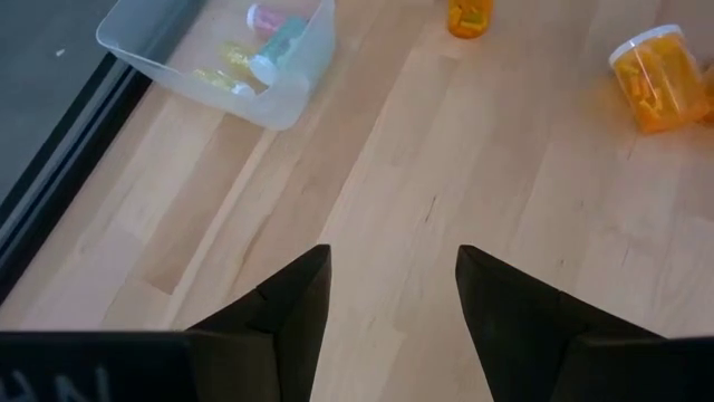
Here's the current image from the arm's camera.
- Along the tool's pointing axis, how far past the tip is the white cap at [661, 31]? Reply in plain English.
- Depth-wise, along the approach, the white cap at [661, 31] lies in front of the fingers by 193 millimeters.
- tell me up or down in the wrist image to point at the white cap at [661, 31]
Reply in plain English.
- From the wrist cam's viewpoint, getting the tool on the white cap at [661, 31] means going up.
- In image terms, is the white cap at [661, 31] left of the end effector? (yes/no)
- no
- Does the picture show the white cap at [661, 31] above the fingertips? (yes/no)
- Yes.
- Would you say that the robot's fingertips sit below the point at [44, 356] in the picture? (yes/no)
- No.
